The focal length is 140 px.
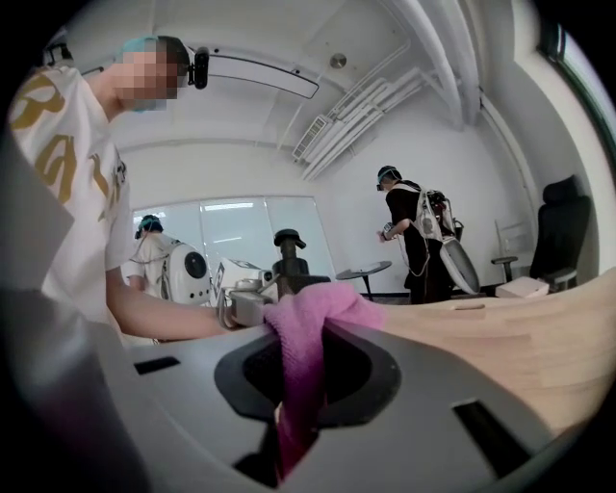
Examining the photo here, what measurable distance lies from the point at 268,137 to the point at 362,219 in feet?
7.548

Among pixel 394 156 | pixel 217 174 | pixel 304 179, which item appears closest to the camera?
pixel 394 156

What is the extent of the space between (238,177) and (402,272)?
3.107 metres

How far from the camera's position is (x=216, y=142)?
2017 mm

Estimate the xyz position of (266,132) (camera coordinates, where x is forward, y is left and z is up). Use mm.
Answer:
(2156, 822, 2061)

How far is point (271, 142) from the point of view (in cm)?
239.7

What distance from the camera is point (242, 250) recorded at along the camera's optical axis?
208.8 cm

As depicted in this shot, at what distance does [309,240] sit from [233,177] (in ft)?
5.803

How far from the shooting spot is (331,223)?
3030mm

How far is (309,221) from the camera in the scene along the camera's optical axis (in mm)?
2816

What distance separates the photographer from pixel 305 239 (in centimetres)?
269.4

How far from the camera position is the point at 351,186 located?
249.3cm

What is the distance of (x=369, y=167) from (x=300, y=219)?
152.1 cm

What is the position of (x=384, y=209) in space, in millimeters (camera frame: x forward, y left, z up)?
(2079, -1123, 580)

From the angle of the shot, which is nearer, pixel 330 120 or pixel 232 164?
pixel 330 120

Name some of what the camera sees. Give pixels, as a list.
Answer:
- purple cloth (310, 323)

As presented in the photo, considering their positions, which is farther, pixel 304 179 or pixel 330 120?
pixel 304 179

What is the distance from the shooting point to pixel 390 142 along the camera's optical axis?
1.752 meters
